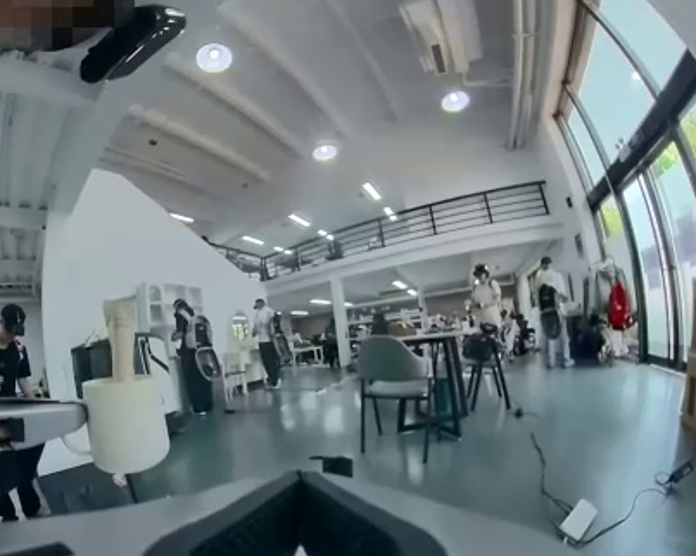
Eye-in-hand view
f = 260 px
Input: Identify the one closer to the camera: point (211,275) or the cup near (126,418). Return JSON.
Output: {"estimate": "cup near (126,418)"}
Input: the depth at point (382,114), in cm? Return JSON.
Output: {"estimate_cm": 629}
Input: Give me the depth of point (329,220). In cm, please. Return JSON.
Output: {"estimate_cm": 911}
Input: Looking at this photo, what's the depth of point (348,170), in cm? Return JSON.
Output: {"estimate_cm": 717}
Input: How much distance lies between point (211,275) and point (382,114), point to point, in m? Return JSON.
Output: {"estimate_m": 5.50}
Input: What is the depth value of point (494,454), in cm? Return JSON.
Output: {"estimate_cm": 128}
